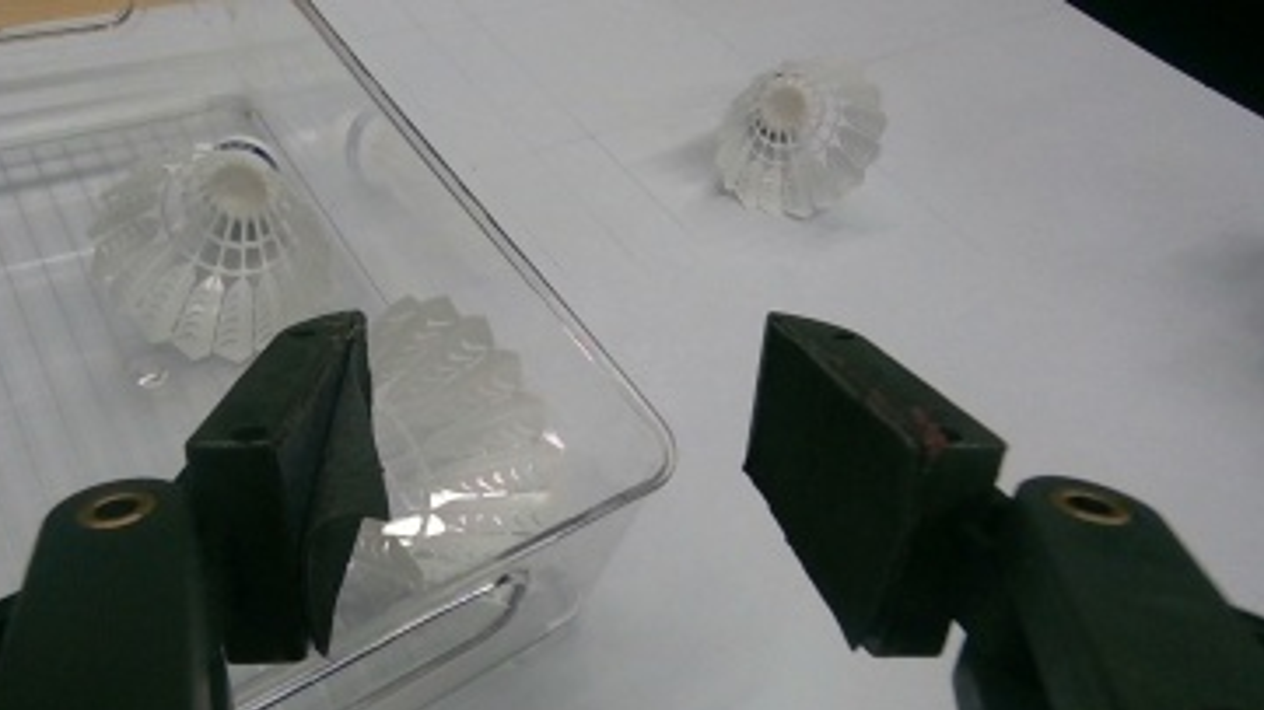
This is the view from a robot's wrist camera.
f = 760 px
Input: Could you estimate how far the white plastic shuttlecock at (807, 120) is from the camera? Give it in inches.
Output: Roughly 12.1 inches.
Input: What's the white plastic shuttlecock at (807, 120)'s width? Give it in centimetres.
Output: About 6.1 centimetres across.
